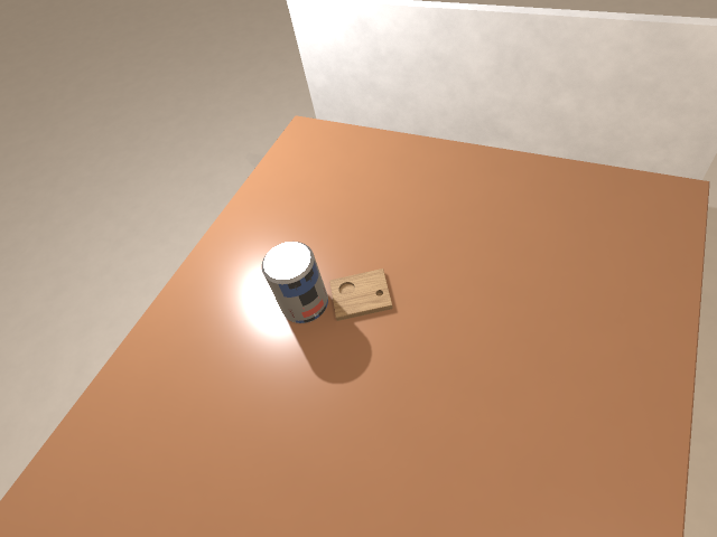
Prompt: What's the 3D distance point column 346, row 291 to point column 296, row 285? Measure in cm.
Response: Around 11.6 centimeters

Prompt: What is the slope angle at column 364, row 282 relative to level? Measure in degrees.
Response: Around 0 deg

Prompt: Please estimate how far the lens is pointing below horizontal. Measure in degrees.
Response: Around 52 deg

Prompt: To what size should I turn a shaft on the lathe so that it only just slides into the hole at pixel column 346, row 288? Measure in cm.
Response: Around 2.5 centimeters

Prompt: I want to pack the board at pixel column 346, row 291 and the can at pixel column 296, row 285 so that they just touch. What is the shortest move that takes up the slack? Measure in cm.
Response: Around 0.7 centimeters

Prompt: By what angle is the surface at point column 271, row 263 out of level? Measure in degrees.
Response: Around 0 deg

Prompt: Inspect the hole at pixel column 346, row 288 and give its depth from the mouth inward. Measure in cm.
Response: Around 0.5 centimeters

